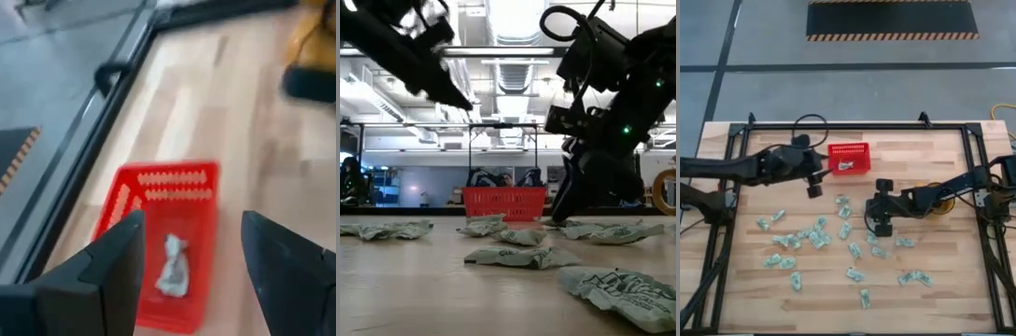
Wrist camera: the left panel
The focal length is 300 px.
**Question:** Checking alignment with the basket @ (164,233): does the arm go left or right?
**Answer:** left

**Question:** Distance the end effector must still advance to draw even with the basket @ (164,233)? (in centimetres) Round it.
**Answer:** 18

